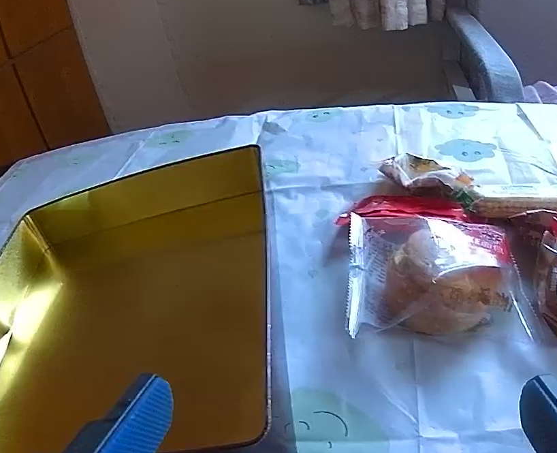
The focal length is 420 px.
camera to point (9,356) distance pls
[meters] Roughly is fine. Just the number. 0.32
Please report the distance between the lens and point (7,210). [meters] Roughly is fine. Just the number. 0.56
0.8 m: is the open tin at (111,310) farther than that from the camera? No
